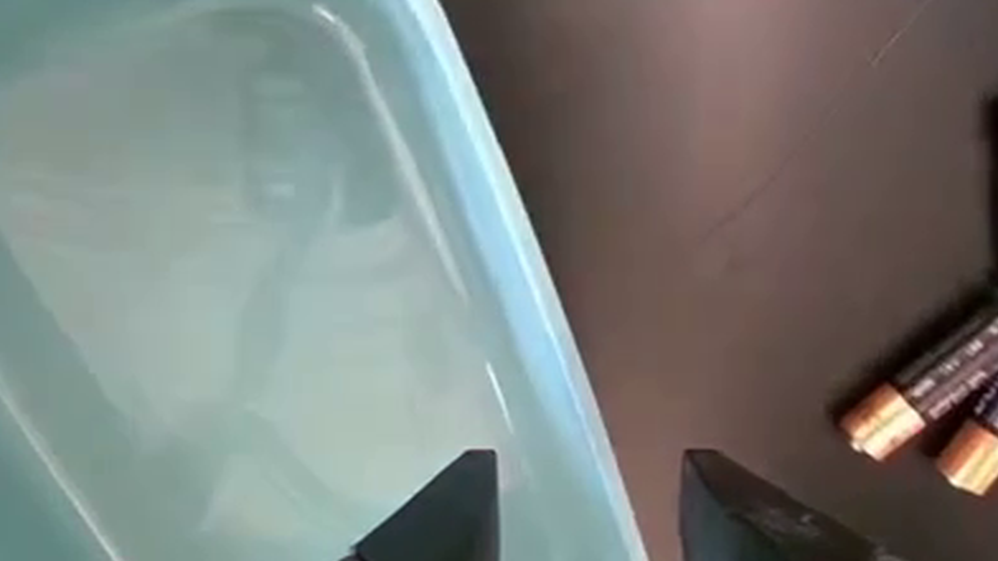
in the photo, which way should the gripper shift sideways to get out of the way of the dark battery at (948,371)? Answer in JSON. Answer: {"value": "left"}
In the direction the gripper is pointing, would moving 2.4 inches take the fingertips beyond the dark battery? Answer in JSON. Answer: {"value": false}
